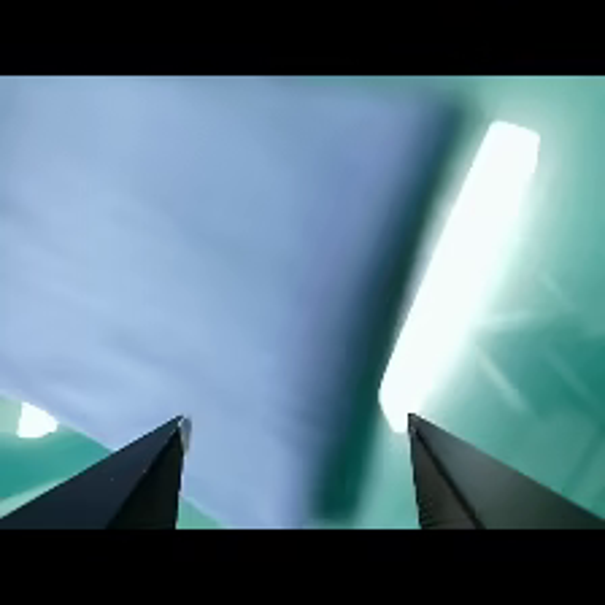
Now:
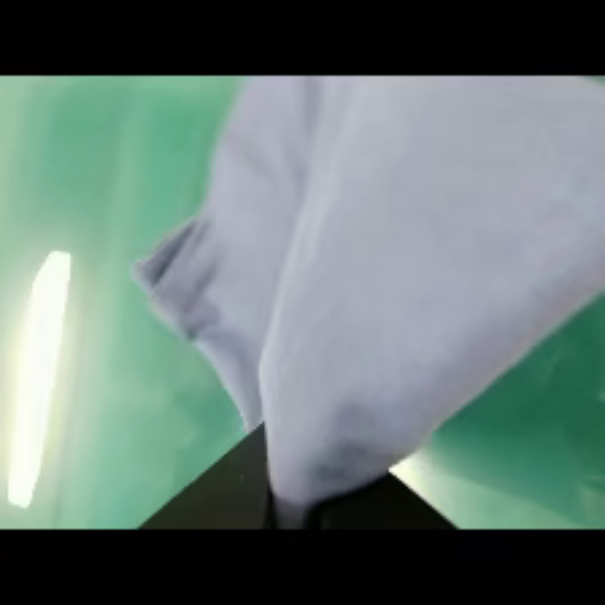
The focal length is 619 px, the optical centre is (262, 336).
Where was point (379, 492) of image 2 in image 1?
on the gripper
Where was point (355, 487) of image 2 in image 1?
on the gripper
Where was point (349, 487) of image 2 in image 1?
on the gripper
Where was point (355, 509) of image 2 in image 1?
on the gripper
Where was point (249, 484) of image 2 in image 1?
on the gripper
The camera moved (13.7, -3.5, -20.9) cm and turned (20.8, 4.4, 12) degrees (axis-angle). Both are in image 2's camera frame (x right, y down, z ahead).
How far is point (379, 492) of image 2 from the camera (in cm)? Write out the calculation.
In image 1: it moves with the camera, so can't triangulate
Depth: about 11.6 cm
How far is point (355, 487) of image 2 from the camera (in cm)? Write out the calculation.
In image 1: it moves with the camera, so can't triangulate
Depth: about 11.9 cm
